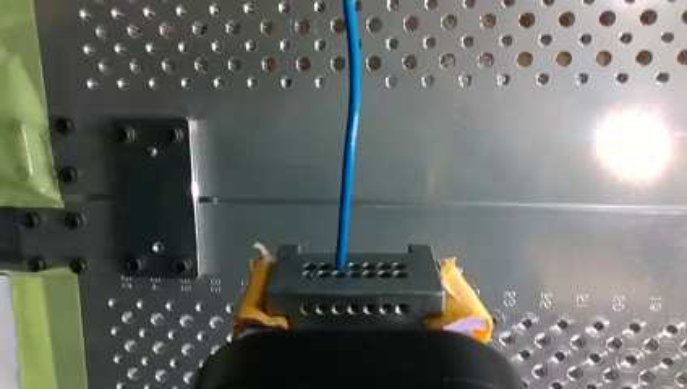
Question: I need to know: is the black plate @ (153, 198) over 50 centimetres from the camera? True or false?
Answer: false

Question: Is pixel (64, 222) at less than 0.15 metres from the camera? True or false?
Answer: false

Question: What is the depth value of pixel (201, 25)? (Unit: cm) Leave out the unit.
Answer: 28.0

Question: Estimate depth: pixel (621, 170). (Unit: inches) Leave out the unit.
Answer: 10.4

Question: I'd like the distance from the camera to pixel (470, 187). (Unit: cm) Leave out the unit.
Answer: 27.7

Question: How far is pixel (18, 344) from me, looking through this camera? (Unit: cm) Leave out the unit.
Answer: 33.6

